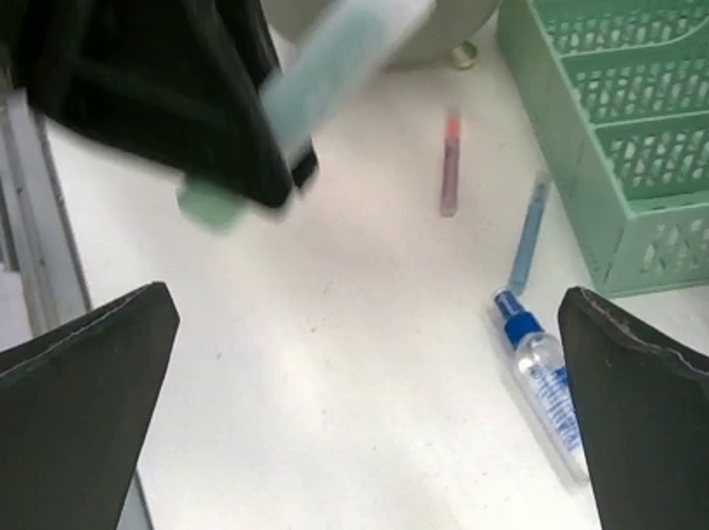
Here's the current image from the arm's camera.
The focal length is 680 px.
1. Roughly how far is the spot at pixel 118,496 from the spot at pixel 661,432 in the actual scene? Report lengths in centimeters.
Close to 9.3 cm.
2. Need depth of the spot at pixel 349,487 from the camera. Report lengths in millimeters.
I'd estimate 410 mm.
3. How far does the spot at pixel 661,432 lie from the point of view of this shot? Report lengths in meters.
0.095 m or so.
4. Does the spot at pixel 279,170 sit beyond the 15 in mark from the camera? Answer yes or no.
no
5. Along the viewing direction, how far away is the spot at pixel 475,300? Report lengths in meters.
About 0.479 m from the camera.
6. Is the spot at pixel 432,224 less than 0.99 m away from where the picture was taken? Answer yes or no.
yes
